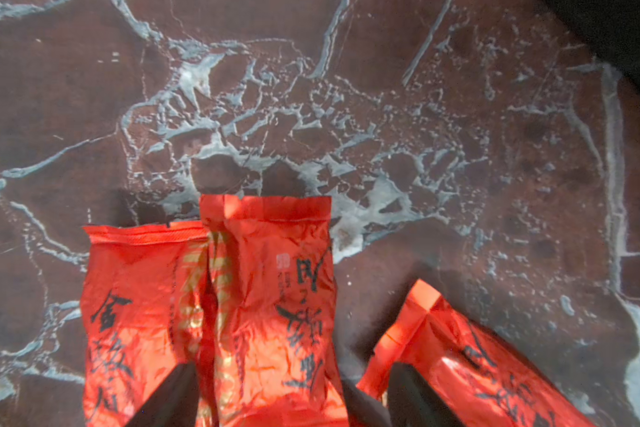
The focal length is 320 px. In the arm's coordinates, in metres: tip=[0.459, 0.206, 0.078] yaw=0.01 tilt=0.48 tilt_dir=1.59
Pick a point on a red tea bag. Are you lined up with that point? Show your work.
Red tea bag: at (279, 398)
Where the gripper would land: (293, 340)
Gap right in the picture ≈ -0.005 m
Gap up in the picture ≈ -0.024 m
Picture right, in the arm's axes = (cos(yaw), sin(yaw)) = (cos(0.01), sin(0.01)) = (1.000, 0.010)
Picture up, in the arm's axes = (-sin(yaw), cos(yaw)) = (-0.010, 1.000)
Move = gap right × picture right + gap up × picture up = -0.005 × (1.000, 0.010) + (-0.024) × (-0.010, 1.000) = (-0.005, -0.024) m
New position = tip + move = (0.459, 0.206) + (-0.005, -0.024) = (0.454, 0.182) m
Length of the move = √((-0.005)² + (-0.024)²) = 0.025 m
Lined up (within 0.02 m)? 0.025 ≥ 0.02, so no
